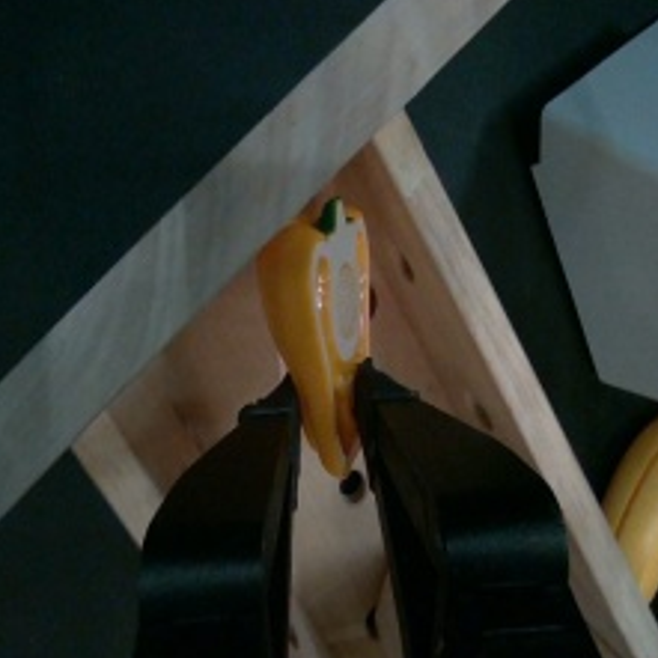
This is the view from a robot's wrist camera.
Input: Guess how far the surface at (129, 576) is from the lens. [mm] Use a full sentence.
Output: The surface at (129, 576) sits 197 millimeters from the camera.
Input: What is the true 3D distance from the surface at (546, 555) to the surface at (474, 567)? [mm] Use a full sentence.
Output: The distance from the surface at (546, 555) to the surface at (474, 567) is 11 millimeters.
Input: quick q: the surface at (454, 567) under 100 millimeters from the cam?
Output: Yes
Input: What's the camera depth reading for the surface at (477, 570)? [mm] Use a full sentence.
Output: In this image, the depth of the surface at (477, 570) is roughly 72 millimeters.
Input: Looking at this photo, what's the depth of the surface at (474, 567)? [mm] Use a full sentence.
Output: From the viewpoint of this photo, the surface at (474, 567) is 72 millimeters away.
